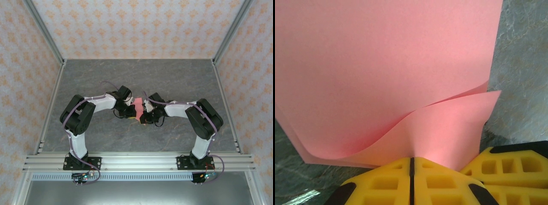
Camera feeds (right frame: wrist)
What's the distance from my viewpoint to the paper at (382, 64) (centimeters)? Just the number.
6.3
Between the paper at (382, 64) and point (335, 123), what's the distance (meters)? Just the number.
0.028
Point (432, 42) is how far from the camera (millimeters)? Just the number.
71
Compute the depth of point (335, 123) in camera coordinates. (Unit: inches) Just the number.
2.4
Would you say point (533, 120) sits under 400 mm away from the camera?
Yes
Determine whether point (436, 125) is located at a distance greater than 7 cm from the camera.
Yes
